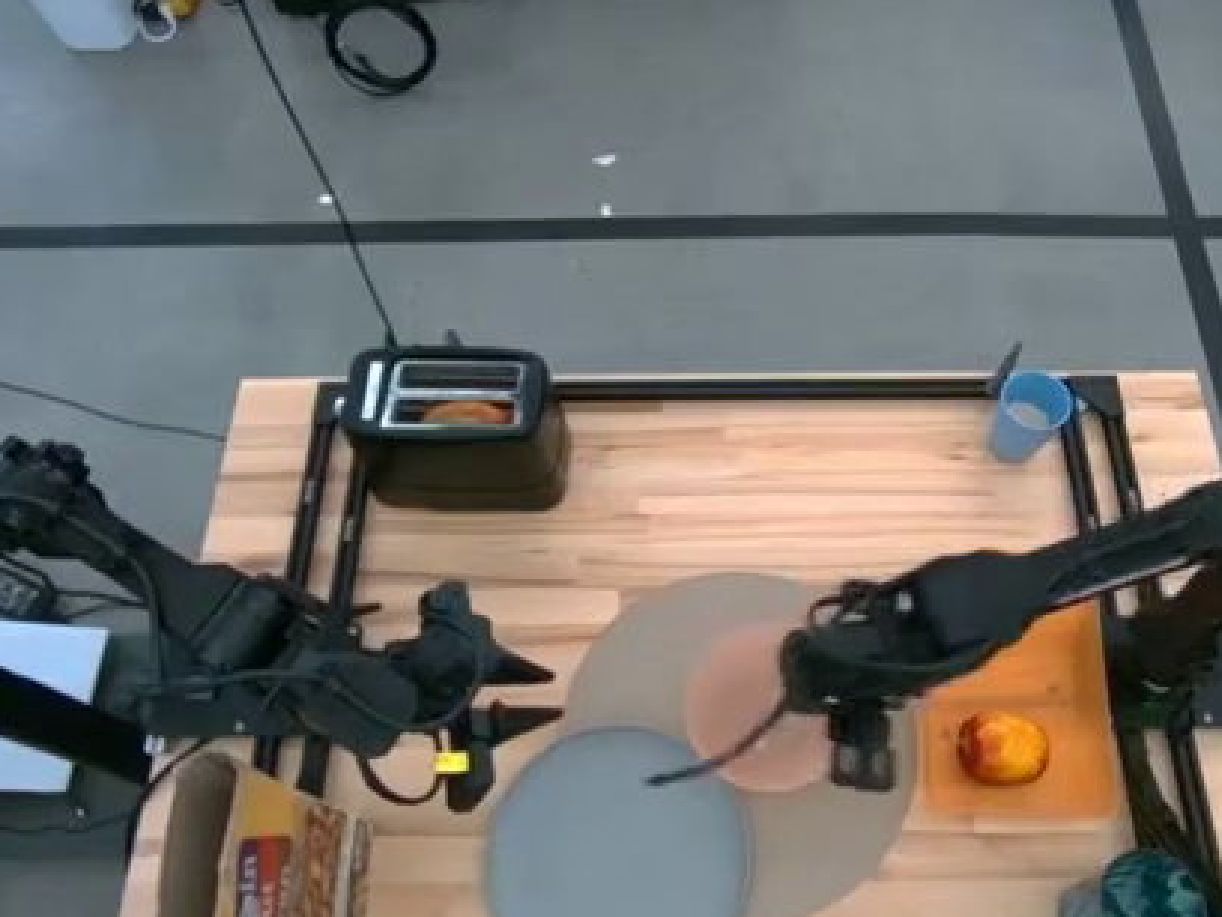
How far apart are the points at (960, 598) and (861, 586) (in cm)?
19.0
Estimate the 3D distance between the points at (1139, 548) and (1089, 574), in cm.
3.8
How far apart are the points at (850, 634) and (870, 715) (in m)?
0.145
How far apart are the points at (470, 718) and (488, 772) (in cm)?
4.7
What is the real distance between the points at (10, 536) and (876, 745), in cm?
68.1
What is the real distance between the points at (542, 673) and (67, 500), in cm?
36.4
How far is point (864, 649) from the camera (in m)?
0.682
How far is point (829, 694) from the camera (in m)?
0.687
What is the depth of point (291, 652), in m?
0.637
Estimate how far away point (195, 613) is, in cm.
63.9
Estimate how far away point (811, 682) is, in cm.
68.8
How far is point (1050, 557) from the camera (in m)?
0.658
